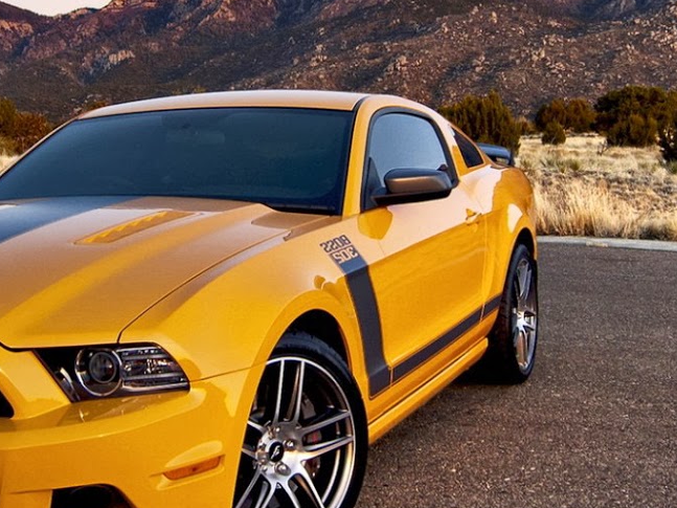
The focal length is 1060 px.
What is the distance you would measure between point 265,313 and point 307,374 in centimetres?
36

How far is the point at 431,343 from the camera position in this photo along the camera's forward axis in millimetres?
4439

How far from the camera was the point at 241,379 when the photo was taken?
303 centimetres

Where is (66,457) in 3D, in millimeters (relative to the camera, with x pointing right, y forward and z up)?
(-693, 2701, -514)

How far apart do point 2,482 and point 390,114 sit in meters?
2.79

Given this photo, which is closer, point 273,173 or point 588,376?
point 273,173

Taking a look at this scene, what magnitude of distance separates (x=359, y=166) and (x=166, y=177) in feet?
2.59

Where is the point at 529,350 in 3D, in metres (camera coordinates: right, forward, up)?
(1.03, 5.94, -0.51)

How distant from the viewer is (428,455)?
15.1 ft

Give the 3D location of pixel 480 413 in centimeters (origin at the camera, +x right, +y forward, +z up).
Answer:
(67, 526, -76)

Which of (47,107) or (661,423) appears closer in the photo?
(661,423)

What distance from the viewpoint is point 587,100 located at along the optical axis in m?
54.9

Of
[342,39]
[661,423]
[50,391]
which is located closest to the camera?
[50,391]

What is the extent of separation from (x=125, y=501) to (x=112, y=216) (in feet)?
4.09

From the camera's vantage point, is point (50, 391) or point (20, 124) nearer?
point (50, 391)

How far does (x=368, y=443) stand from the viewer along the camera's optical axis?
3822mm

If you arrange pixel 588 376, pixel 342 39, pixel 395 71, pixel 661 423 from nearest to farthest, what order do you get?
1. pixel 661 423
2. pixel 588 376
3. pixel 395 71
4. pixel 342 39

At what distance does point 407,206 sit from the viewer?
14.6 ft

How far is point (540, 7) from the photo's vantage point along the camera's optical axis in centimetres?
7826

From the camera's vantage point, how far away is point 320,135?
4.43 meters

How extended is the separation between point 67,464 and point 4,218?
4.67 feet

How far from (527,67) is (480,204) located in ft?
186

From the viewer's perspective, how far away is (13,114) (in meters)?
36.3
